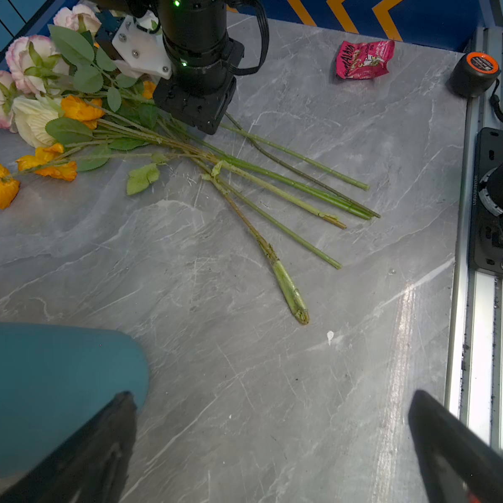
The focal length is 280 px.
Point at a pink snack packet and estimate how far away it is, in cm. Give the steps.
Pixel: (363, 60)
Endpoints: (336, 60), (390, 59)
Span in pixels = √((390 − 336)² + (60 − 59)²) = 54 px
Real span ≈ 8.0 cm
Depth = focal length × real span ÷ span in pixels = 280 × 8.0 ÷ 54 = 41.5 cm
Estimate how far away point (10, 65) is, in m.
0.378
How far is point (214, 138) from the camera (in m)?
0.410
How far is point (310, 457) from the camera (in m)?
0.270
